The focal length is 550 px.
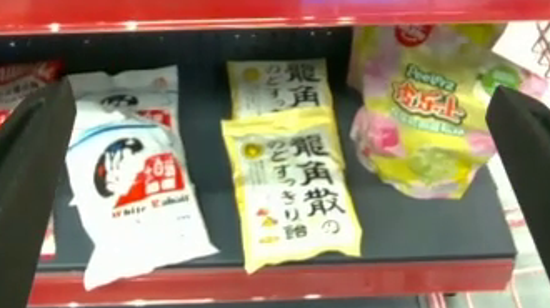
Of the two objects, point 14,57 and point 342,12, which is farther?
point 14,57

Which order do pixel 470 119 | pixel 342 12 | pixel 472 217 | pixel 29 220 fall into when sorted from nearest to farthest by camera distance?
pixel 29 220, pixel 342 12, pixel 470 119, pixel 472 217

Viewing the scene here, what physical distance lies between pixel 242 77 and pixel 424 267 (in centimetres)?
27.0

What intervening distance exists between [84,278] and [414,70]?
1.114ft

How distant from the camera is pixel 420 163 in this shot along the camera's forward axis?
0.520 metres

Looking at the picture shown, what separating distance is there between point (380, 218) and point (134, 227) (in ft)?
0.765

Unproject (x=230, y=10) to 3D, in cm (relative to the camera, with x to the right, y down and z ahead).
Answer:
(-1.9, -6.0, 22.7)

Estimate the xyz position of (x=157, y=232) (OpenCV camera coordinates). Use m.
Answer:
(-0.104, 0.068, 0.480)

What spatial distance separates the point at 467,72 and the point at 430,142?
0.232ft

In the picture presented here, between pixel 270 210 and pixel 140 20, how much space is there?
1.034 ft

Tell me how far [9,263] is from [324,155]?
47.0 centimetres

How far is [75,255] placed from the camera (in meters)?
0.491

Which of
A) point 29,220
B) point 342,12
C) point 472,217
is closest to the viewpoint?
point 29,220

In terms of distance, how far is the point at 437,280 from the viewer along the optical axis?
1.743 ft

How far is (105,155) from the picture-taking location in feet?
1.624

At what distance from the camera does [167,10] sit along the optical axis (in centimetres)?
22.4

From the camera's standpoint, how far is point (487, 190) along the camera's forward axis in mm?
568

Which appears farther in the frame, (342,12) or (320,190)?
(320,190)

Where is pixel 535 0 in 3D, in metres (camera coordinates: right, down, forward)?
(0.111, -0.066, 0.238)

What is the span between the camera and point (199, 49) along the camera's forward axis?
0.610 m

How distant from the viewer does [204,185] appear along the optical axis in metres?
0.545

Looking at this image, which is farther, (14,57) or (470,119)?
(14,57)

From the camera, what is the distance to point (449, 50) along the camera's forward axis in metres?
0.471
